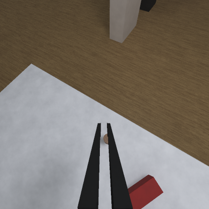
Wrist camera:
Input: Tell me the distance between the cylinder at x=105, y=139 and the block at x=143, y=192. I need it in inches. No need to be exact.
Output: 7 inches
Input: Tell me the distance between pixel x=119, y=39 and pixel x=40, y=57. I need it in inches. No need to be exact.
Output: 42 inches
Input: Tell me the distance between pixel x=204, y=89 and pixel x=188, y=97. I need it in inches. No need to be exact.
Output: 8 inches
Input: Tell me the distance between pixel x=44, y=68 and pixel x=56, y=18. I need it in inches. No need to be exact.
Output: 39 inches
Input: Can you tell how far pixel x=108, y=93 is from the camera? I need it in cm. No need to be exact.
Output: 131 centimeters
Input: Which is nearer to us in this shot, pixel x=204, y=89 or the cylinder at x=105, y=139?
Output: The cylinder at x=105, y=139
